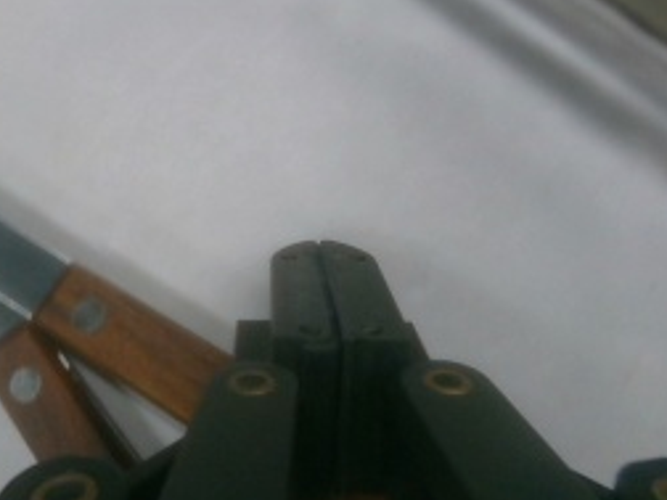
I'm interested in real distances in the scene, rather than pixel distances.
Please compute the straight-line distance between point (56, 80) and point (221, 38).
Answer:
3.7 cm
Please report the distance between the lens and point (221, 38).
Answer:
12.3 cm
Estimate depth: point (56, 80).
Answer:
11.9 cm
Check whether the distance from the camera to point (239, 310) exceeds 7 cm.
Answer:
Yes
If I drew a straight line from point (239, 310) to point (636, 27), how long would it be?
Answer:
10.2 cm
